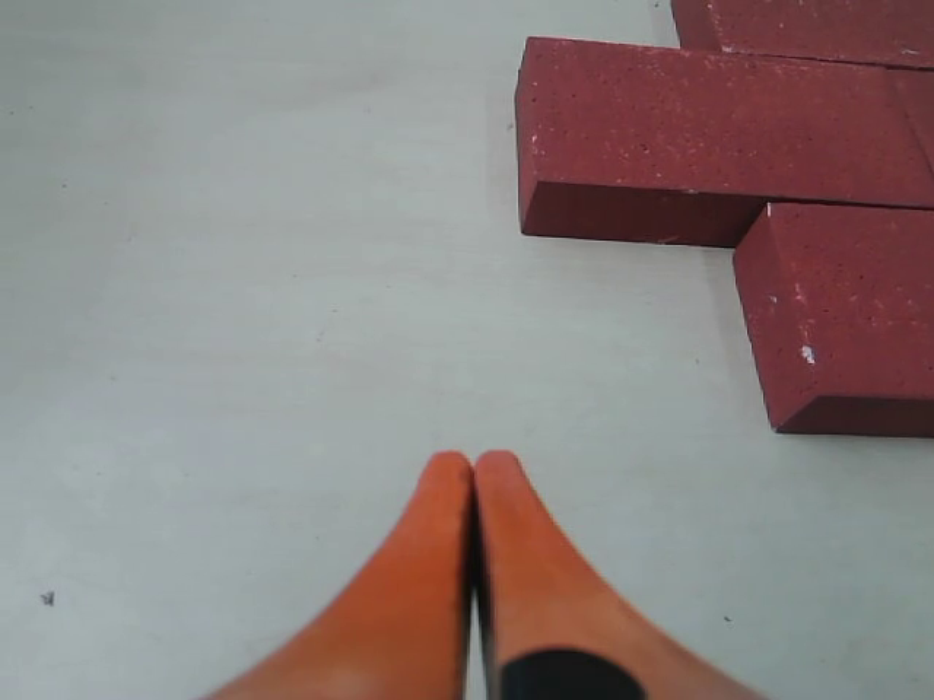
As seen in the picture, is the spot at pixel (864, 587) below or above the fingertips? below
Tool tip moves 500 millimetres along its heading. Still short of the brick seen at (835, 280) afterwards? no
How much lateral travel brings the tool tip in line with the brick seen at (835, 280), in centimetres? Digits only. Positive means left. -19.1
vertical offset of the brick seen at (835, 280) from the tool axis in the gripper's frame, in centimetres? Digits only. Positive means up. -4.3
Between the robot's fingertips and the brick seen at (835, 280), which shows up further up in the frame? the brick seen at (835, 280)
